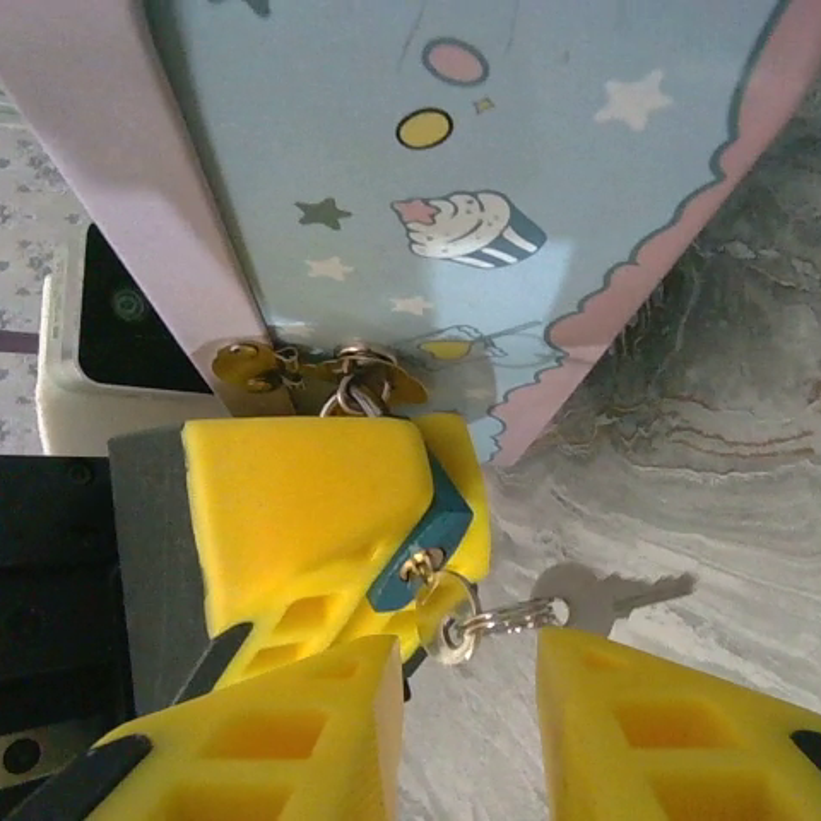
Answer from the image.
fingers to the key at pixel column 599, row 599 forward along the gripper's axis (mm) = 89
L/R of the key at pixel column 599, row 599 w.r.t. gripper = right
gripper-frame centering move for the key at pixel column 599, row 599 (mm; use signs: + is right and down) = 40, 69
